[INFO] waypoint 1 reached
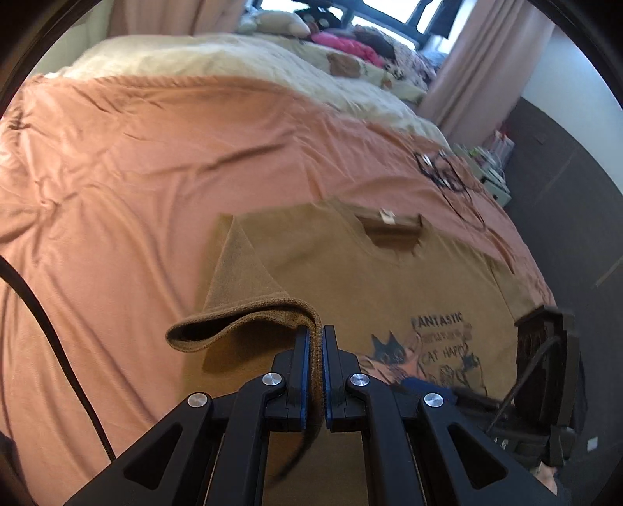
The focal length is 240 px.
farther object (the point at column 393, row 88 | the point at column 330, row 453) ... point at column 393, row 88
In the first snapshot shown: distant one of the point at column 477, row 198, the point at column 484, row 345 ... point at column 477, row 198
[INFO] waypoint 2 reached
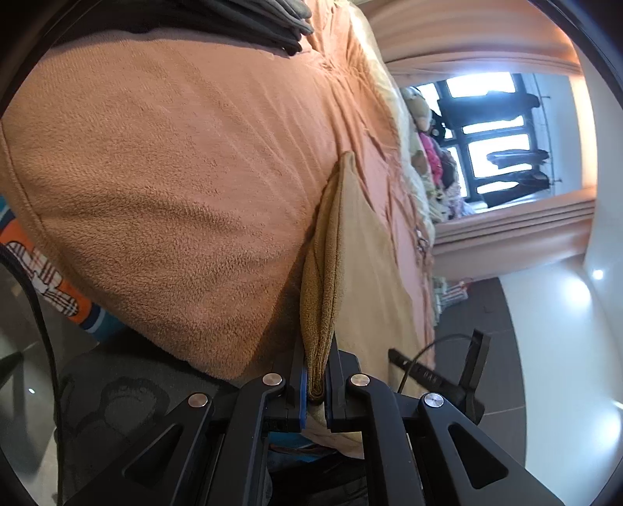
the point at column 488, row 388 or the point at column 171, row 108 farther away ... point at column 488, row 388
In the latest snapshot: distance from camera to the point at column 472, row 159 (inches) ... 82.0
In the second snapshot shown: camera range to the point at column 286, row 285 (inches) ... 6.7
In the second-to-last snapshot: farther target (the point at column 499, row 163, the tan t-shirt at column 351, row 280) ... point at column 499, row 163
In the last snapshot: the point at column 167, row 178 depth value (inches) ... 3.6
